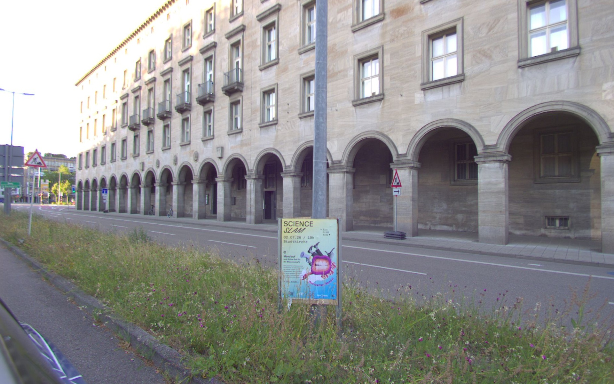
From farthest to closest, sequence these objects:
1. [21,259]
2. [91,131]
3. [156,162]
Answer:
1. [91,131]
2. [156,162]
3. [21,259]

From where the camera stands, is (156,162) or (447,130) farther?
(156,162)

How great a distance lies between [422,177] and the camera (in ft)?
57.5

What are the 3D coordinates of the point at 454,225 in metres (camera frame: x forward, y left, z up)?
(16.38, -7.84, -1.72)

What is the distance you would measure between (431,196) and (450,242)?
4.80m

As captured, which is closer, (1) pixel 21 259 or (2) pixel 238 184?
(1) pixel 21 259

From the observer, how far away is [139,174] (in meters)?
34.7

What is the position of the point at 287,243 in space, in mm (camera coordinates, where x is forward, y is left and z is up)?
(12857, 570, -2068)

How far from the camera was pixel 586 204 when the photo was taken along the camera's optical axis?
42.7ft

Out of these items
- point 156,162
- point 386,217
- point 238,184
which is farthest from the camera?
point 156,162

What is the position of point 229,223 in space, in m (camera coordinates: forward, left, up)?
(23.83, 5.44, -2.34)

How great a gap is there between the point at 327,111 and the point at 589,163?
585 inches

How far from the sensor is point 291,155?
766 inches

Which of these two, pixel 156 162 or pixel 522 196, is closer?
pixel 522 196

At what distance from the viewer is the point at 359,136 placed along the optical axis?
638 inches

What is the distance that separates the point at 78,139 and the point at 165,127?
30588 millimetres

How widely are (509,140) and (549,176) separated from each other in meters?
3.64

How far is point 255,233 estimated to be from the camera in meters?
17.4

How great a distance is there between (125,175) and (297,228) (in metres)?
27.4

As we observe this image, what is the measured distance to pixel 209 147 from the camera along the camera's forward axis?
25.6m

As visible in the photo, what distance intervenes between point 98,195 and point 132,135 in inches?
517

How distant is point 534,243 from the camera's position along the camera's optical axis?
39.9ft

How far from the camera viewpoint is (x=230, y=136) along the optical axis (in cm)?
2369
